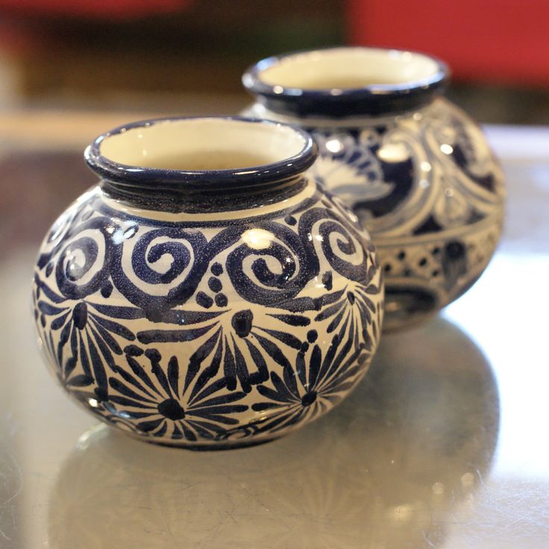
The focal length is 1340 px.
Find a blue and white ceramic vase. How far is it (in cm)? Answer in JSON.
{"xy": [206, 284], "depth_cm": 47.3}
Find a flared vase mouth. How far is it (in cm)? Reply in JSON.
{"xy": [201, 154], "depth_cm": 54.6}
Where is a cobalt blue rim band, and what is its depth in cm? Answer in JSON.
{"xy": [198, 177], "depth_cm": 47.2}
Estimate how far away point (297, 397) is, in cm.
49.1
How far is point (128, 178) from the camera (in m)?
0.481
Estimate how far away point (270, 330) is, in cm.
47.6
